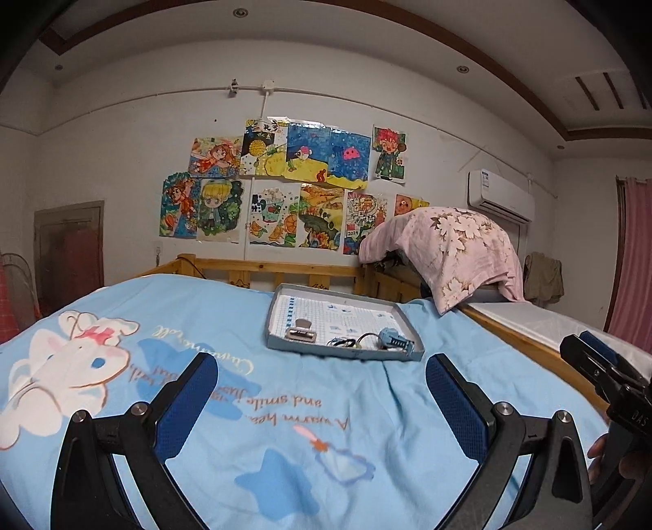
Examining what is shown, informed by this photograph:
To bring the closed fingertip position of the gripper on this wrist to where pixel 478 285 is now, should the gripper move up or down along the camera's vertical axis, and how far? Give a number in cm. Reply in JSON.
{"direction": "up", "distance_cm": 3.4}

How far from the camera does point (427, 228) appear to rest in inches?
33.58

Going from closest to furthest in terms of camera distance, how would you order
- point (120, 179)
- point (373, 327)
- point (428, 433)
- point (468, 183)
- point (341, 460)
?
point (341, 460)
point (428, 433)
point (373, 327)
point (120, 179)
point (468, 183)

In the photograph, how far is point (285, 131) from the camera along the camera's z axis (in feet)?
4.06

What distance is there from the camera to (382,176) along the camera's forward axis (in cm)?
140.7

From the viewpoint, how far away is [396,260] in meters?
1.20

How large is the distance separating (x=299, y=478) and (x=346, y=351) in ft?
1.02

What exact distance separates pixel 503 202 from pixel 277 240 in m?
1.64

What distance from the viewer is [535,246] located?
70.94 inches

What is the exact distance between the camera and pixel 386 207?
1457 mm

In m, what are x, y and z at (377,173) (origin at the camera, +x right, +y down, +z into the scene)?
(0.337, -0.675, 1.397)

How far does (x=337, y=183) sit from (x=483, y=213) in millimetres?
1168

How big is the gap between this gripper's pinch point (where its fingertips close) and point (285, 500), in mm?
175

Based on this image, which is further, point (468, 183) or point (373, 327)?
point (468, 183)

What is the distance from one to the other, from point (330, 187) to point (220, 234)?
677 mm

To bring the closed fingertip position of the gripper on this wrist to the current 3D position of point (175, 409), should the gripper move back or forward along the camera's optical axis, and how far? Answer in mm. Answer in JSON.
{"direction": "back", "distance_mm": 64}

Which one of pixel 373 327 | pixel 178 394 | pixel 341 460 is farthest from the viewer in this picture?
pixel 373 327

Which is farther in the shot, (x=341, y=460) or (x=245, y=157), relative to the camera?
(x=245, y=157)

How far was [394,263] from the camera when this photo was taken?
1.22 metres

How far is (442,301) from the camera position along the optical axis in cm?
68.7

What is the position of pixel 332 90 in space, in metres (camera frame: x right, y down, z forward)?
(0.064, -1.203, 1.217)

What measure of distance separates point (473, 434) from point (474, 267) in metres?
0.82

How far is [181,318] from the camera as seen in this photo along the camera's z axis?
17.08 inches

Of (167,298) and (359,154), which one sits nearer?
(167,298)

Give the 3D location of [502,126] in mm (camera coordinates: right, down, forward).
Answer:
(1632, -1436, 1491)

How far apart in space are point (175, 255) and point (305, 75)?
1357mm

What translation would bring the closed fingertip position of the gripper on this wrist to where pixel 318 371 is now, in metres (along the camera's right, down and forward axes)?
(-0.006, 0.126, 0.320)
